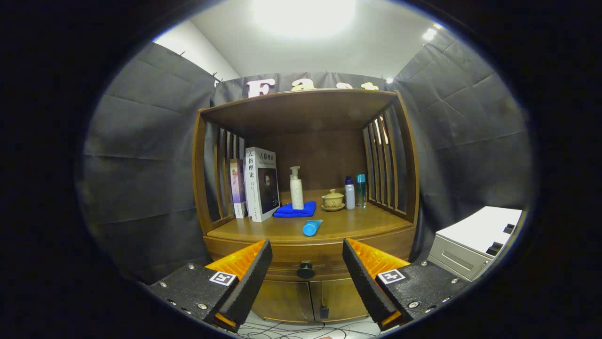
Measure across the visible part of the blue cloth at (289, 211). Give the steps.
Physical size ≈ 14.5 cm
Edge pixels: (274, 213), (315, 208)
Size in pixels = √((315 − 274)² + (213 − 208)²) = 41 px
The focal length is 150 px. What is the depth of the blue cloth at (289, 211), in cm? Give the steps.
Depth = focal length × physical size ÷ size in pixels = 150 × 14.5 ÷ 41 = 53.0 cm
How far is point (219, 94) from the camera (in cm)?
107.7
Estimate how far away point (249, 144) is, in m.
0.668
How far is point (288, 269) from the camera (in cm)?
28.8
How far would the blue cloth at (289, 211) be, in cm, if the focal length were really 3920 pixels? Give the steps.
Depth = focal length × physical size ÷ size in pixels = 3920 × 14.5 ÷ 41 = 1386.3 cm
